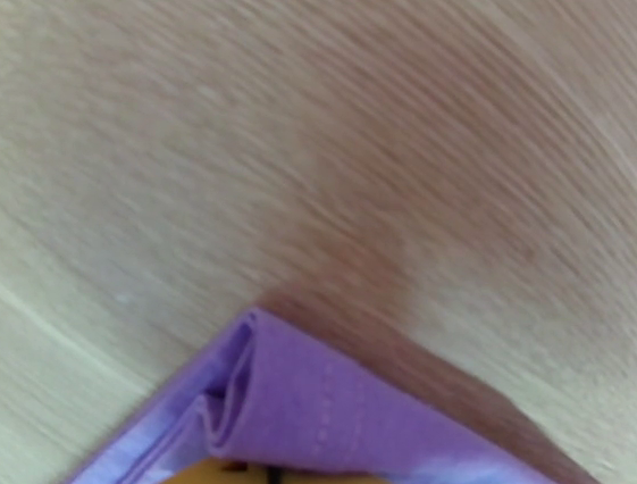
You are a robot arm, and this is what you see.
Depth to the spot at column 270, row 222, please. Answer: approx. 7.5 cm
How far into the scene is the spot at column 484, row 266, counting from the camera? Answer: approx. 7.6 cm
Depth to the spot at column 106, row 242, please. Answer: approx. 7.7 cm
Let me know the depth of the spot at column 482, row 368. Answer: approx. 8.4 cm
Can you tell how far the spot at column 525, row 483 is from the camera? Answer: approx. 9.1 cm
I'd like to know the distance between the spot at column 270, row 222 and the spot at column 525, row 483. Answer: approx. 8.3 cm
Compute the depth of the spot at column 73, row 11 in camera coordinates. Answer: approx. 6.2 cm
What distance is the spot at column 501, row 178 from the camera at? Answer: approx. 7.1 cm
